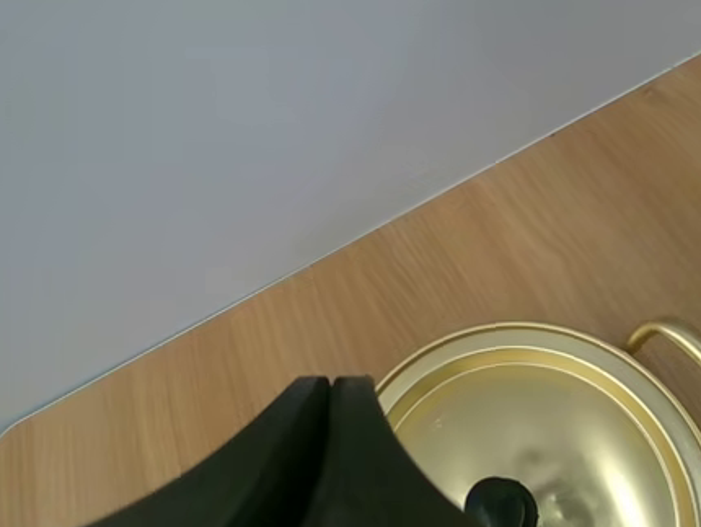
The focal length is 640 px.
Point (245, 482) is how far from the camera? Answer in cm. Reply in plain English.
Maybe 7.8 cm.
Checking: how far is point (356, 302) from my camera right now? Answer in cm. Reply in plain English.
Estimated at 42.2 cm.
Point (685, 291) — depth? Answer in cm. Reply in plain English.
I'd estimate 34.0 cm.
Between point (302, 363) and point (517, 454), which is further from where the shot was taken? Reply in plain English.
It would be point (302, 363).
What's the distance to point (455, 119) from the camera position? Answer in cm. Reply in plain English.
Estimated at 38.0 cm.
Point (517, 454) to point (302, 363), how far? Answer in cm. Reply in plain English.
About 17.5 cm apart.
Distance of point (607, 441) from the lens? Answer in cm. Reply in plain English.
Maybe 26.7 cm.
